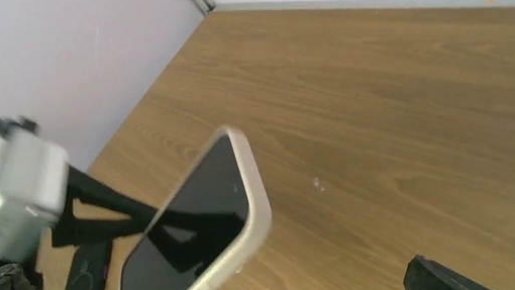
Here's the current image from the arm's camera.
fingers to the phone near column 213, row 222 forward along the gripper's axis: 9 cm.
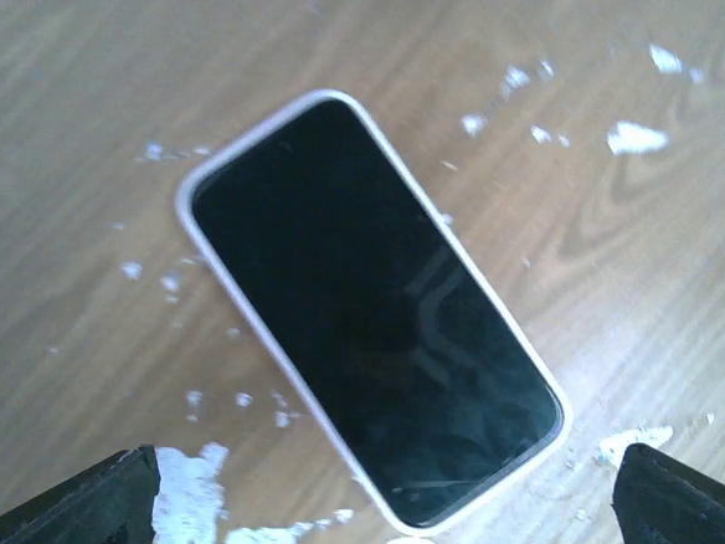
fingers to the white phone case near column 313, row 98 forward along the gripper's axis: 12 cm.
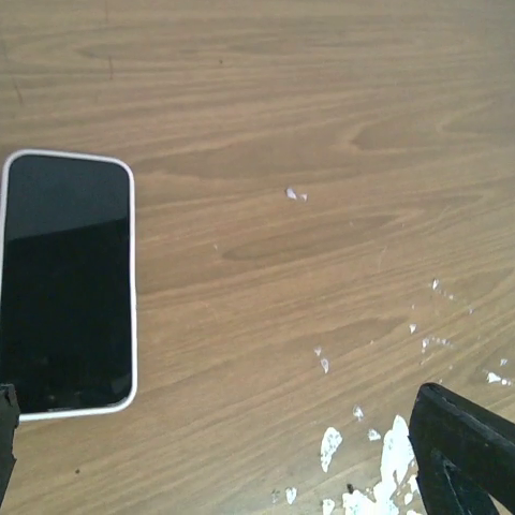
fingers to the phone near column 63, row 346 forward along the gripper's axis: 11 cm.
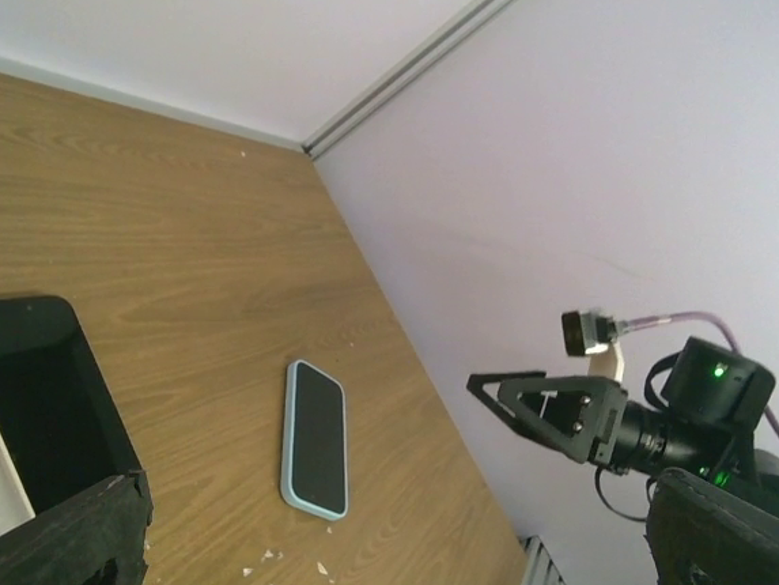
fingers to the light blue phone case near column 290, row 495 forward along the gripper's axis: 27 cm.
